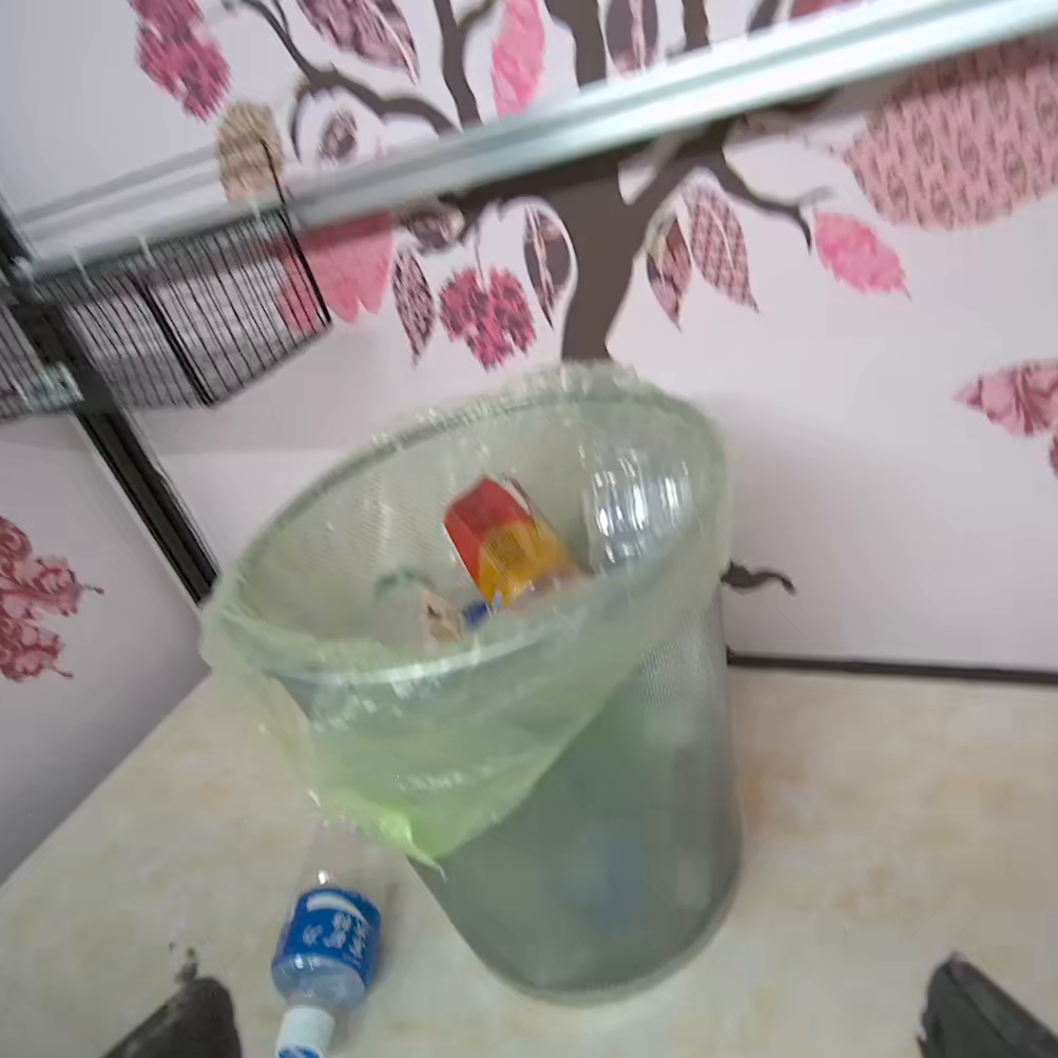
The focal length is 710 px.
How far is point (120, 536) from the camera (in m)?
0.81
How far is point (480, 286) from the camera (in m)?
0.57
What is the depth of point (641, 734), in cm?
33.1
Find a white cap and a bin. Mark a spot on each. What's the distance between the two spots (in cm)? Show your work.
White cap: at (308, 1021), depth ≈ 42.9 cm
Bin: at (526, 753), depth ≈ 29.0 cm
Gap across the image ≈ 23.0 cm
Depth gap = 42.9 - 29.0 = 13.9 cm
Distance = √(gap across the image² + depth gap²) = √(23.0² + 13.9²) = 26.9 cm
